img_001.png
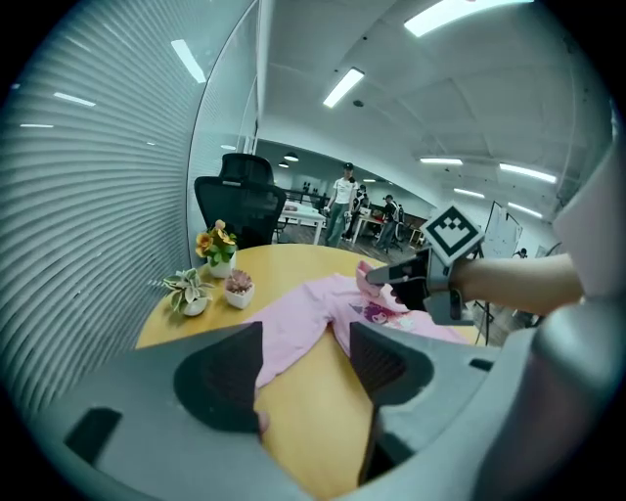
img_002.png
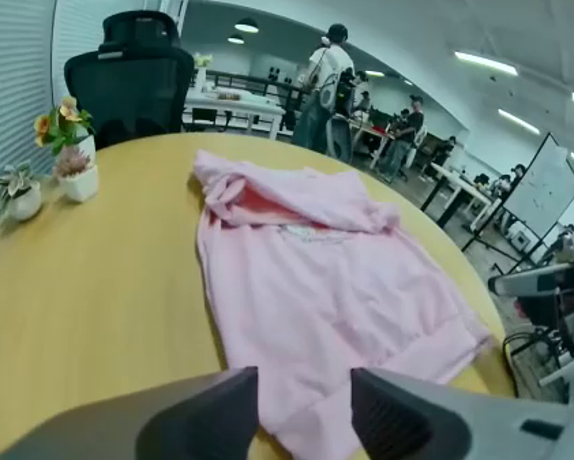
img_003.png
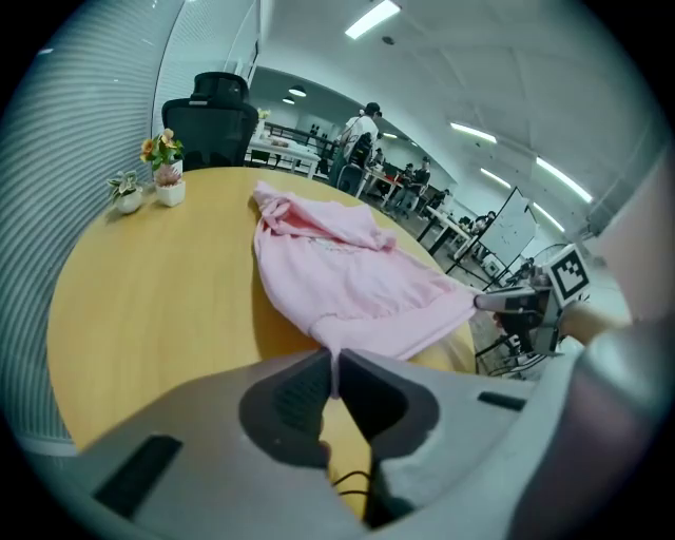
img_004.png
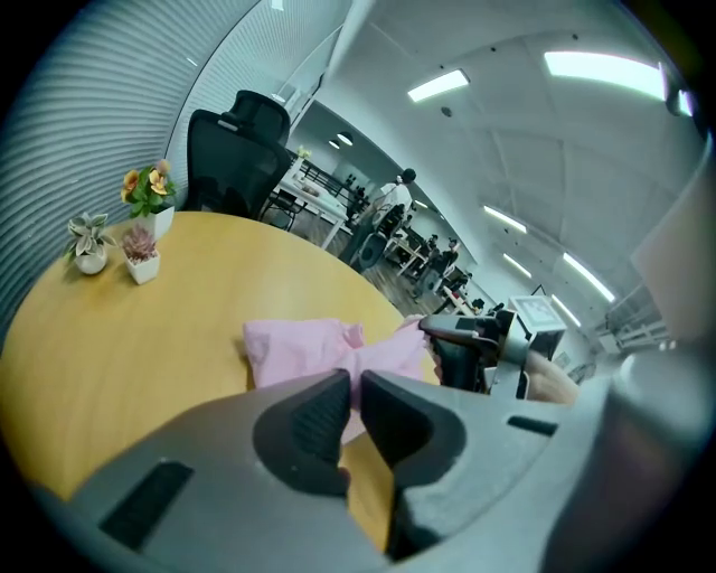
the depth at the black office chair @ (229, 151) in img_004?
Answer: 17.7 in
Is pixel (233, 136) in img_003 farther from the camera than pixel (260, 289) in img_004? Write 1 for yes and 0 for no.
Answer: 1
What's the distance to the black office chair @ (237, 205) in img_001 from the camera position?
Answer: 28.3 in
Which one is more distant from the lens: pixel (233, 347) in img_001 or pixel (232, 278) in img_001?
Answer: pixel (232, 278) in img_001
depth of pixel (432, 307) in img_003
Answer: 8.2 in
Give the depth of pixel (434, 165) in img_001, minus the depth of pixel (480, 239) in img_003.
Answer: 89.6 in
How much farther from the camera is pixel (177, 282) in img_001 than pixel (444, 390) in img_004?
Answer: 5.9 in
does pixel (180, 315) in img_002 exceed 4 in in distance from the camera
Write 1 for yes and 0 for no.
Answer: 1
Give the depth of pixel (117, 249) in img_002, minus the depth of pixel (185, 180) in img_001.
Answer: -14.1 in
